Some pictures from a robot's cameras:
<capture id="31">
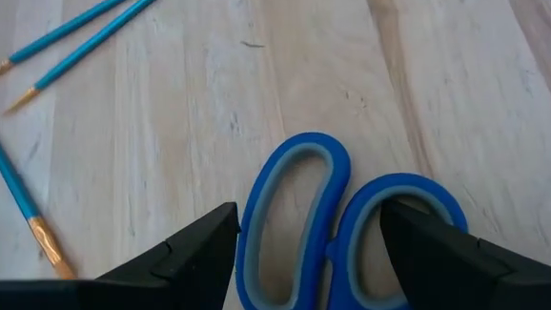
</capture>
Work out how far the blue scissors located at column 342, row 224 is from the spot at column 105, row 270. roughly 11.2 cm
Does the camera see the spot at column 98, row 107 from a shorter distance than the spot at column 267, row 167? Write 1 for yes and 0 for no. 0
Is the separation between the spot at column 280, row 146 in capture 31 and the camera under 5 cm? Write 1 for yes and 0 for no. 0
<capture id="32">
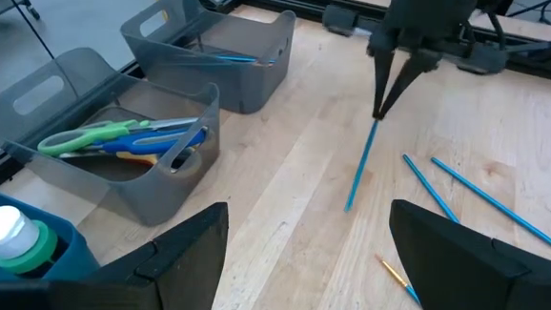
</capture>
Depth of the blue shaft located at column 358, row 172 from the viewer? roughly 33.2 cm
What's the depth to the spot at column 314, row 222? roughly 29.7 cm
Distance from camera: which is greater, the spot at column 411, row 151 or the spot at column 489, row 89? the spot at column 489, row 89
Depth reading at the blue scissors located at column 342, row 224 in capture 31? roughly 10.3 cm
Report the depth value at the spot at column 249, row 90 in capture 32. roughly 37.2 cm
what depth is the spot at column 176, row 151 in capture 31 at roughly 14.1 cm
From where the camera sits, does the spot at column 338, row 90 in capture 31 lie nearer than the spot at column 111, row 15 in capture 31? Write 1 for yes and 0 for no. 1
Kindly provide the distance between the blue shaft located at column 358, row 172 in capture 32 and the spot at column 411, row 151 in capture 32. roughly 7.4 cm
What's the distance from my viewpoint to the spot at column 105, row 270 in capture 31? roughly 14.1 cm
